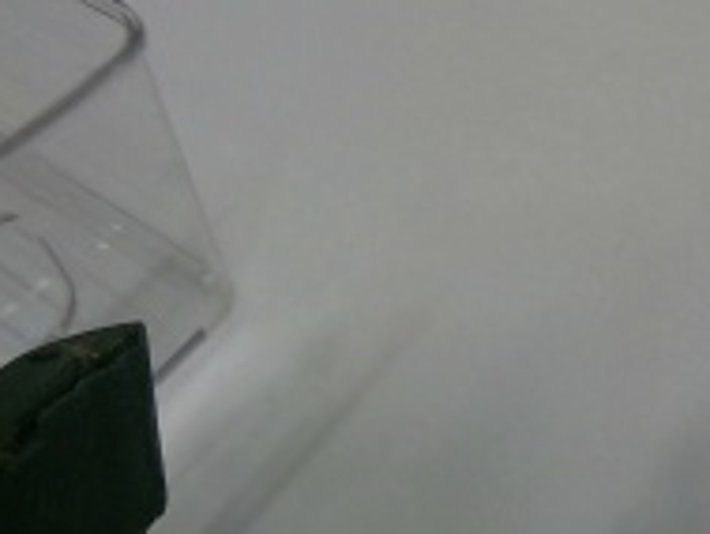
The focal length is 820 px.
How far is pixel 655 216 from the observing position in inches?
8.30

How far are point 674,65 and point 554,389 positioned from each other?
0.396ft

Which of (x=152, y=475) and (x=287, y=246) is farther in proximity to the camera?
(x=287, y=246)

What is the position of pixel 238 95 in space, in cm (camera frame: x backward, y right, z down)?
(-25.1, -3.3, -5.0)

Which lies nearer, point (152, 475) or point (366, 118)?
point (152, 475)

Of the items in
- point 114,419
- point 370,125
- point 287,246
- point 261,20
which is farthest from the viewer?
point 261,20

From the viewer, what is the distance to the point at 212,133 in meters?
0.243

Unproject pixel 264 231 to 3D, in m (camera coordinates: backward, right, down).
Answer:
(-0.219, -0.022, -0.009)

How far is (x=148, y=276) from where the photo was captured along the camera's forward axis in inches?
7.65

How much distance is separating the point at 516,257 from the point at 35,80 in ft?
0.504

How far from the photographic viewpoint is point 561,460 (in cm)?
17.3

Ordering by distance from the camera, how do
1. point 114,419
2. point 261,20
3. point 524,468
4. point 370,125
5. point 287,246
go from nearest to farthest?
1. point 114,419
2. point 524,468
3. point 287,246
4. point 370,125
5. point 261,20

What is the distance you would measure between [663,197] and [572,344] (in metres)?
0.055

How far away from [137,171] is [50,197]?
0.018m

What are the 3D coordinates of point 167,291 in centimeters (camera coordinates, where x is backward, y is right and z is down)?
(-20.3, -4.3, 0.6)

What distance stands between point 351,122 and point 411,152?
2.1cm

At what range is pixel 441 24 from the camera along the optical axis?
0.865ft

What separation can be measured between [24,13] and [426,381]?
183 millimetres

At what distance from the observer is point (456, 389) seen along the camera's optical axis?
0.611 feet

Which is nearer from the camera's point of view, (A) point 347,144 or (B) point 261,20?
(A) point 347,144

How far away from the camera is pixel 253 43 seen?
0.264 metres

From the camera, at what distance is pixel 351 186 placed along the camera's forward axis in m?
0.226

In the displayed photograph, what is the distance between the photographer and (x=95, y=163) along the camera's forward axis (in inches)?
6.00
